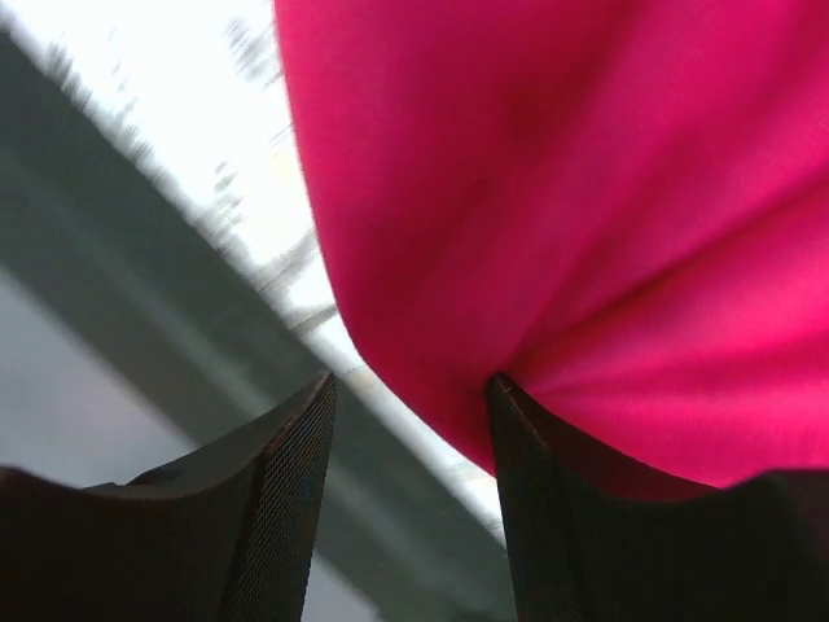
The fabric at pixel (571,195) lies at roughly 107 mm from the camera.
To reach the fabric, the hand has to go right.
